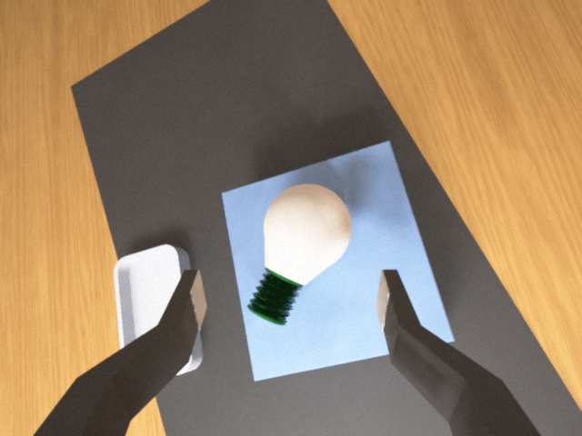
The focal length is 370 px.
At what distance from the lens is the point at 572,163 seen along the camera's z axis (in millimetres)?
264

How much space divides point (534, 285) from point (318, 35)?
0.891 ft

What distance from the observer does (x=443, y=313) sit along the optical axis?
0.215m

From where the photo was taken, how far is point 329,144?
31.3 cm

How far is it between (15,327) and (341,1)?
440 millimetres

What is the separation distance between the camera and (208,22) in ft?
1.239

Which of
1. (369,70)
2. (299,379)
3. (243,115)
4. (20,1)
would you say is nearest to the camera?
(299,379)

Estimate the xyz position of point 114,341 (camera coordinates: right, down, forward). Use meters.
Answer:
(-0.157, 0.109, 0.326)

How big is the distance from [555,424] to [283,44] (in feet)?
1.186

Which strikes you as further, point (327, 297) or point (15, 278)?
point (15, 278)

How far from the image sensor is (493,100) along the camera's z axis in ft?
0.944

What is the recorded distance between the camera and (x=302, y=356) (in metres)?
0.230

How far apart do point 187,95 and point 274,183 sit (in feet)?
0.549

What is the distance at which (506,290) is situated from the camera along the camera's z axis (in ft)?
0.838

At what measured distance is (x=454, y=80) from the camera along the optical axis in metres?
0.299

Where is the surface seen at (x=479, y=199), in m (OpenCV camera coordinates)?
(0.140, -0.014, 0.274)

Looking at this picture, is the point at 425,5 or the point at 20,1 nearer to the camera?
the point at 425,5
